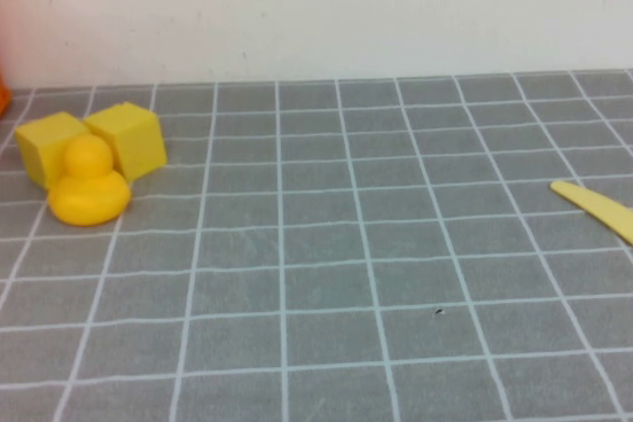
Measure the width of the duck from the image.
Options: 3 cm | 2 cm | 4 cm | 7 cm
4 cm
